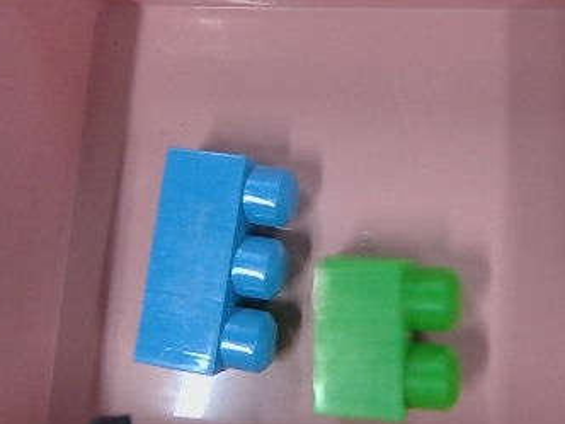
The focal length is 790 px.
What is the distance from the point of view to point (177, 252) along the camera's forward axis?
1.142 ft

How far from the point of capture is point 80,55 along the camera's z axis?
1.302 feet

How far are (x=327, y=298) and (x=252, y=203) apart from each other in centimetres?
5.2

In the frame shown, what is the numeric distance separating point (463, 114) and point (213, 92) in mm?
121

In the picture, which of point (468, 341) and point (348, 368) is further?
point (468, 341)

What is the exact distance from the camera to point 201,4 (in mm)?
387

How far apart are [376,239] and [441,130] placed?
0.190 feet

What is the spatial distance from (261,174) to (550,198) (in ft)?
0.42

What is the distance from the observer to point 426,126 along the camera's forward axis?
36.0 centimetres

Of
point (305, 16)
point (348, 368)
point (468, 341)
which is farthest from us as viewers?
point (305, 16)

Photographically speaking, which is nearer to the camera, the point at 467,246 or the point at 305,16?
the point at 467,246

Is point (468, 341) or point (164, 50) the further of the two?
point (164, 50)

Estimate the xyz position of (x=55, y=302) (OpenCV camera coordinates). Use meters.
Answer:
(-0.111, 0.044, 0.394)

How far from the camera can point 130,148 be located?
39.4cm

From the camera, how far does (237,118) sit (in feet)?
1.25

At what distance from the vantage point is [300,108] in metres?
0.37

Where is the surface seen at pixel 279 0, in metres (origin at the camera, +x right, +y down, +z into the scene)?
(-0.001, -0.101, 0.371)

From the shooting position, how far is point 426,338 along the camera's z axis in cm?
35.3

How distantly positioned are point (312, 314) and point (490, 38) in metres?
0.15

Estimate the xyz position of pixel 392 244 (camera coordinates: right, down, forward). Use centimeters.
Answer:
(5.0, 1.5, 36.1)

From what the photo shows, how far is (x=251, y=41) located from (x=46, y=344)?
0.18 m

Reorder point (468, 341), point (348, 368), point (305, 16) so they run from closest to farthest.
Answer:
point (348, 368)
point (468, 341)
point (305, 16)

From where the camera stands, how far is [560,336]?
1.122ft
